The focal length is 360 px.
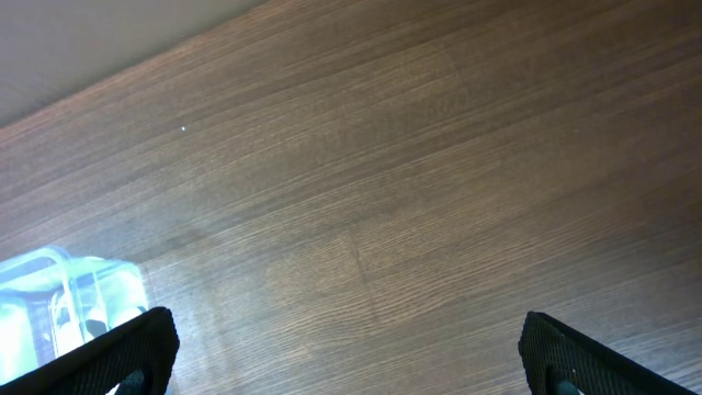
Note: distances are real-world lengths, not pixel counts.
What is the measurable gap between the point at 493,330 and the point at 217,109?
36.5cm

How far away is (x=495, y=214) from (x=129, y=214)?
1.269 feet

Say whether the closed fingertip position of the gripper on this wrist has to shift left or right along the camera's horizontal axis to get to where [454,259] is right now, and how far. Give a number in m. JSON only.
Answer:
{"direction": "right", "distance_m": 0.102}

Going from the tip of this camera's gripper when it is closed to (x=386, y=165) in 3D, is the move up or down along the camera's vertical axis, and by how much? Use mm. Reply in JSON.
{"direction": "up", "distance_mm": 67}

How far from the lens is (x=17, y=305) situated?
0.386m

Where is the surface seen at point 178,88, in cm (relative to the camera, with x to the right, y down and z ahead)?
(-19.7, -12.6, 41.2)

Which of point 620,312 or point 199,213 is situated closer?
point 620,312

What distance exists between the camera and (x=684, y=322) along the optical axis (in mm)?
306

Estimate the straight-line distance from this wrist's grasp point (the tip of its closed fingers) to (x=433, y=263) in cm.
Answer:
26.2

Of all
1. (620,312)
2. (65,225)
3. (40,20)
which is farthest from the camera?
(65,225)

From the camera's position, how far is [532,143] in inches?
13.77

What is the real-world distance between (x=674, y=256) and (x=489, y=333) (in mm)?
178

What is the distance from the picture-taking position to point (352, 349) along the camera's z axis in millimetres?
338

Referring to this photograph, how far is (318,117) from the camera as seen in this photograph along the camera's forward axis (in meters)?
0.383

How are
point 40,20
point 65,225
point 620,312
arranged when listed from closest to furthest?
point 620,312 → point 40,20 → point 65,225

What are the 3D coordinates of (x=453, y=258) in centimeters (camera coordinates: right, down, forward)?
(10.1, 5.9, 34.0)

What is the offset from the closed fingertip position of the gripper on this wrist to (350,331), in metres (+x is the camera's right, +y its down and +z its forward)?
(0.003, 0.095, 0.246)

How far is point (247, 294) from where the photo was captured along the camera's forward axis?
0.360 meters

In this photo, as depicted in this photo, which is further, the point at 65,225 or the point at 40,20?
the point at 65,225

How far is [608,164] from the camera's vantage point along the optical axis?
337 mm

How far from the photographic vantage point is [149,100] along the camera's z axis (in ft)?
1.356

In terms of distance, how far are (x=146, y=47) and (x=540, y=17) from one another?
1.444 ft

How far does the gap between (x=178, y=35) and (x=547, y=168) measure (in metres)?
0.430

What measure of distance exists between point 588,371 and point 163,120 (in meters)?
0.443

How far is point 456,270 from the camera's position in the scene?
0.338m

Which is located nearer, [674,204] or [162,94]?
[674,204]

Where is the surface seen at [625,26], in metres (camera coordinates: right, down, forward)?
(0.283, -0.172, 0.359)
